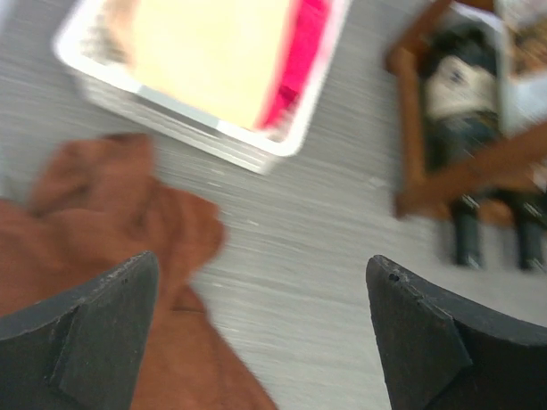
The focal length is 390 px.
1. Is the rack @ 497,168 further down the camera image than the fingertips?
no
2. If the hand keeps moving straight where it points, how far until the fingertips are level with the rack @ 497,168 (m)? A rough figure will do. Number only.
0.15
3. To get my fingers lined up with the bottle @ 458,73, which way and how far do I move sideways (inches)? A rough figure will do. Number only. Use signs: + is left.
-9
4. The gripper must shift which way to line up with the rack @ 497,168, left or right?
right
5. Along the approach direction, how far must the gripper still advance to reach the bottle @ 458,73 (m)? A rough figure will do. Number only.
0.32
